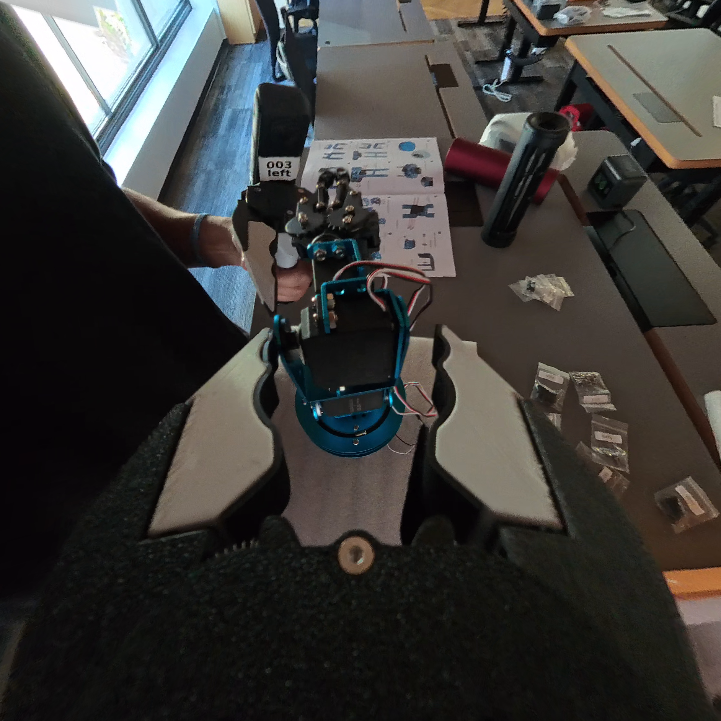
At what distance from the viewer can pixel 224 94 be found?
3111mm

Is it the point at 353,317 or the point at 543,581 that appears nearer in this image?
the point at 543,581

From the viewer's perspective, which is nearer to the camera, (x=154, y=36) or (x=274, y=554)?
(x=274, y=554)

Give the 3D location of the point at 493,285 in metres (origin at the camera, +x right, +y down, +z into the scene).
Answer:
(0.216, -0.122, 0.499)

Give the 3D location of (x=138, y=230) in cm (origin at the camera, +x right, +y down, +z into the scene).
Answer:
(-20.8, -12.2, 28.7)

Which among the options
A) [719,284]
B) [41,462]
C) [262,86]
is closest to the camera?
[41,462]

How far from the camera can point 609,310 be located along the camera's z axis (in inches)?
18.50

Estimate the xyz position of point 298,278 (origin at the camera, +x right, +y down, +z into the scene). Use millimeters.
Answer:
(-67, -91, 337)

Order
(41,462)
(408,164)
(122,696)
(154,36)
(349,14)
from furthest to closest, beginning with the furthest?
(154,36), (349,14), (408,164), (41,462), (122,696)

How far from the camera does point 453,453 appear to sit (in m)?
0.074

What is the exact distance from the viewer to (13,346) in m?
0.198

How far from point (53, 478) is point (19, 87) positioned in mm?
261

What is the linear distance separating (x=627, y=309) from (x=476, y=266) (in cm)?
23.1

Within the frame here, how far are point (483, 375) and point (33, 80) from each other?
0.343m

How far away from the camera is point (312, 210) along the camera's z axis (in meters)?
0.196

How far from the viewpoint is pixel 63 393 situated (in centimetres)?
22.8

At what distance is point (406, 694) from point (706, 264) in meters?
0.758

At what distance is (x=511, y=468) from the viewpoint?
7.1 centimetres

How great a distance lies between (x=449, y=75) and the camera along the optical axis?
154.2 centimetres

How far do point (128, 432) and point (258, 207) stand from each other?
9.38 inches

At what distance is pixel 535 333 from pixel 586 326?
0.079 m

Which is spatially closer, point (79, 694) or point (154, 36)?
point (79, 694)

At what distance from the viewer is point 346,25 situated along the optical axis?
6.898ft
